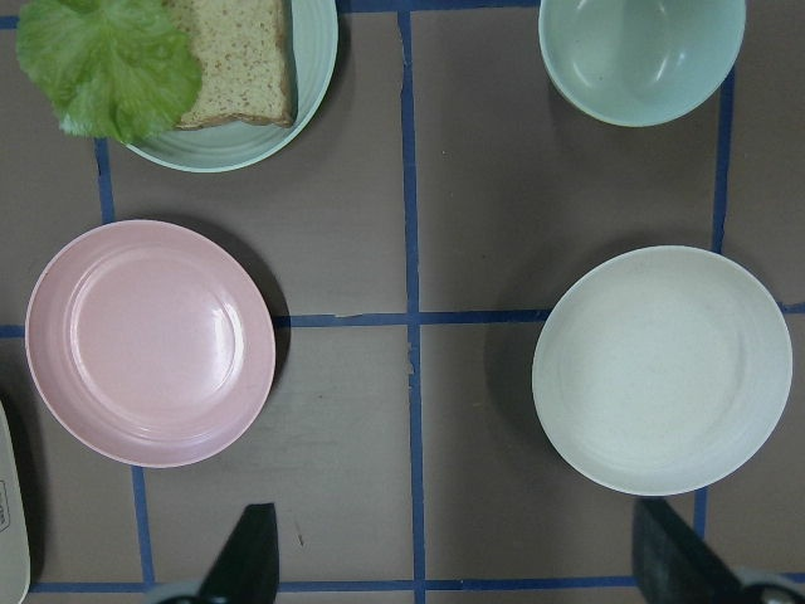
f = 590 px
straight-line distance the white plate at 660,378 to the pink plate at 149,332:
43 cm.
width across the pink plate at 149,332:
20 cm.
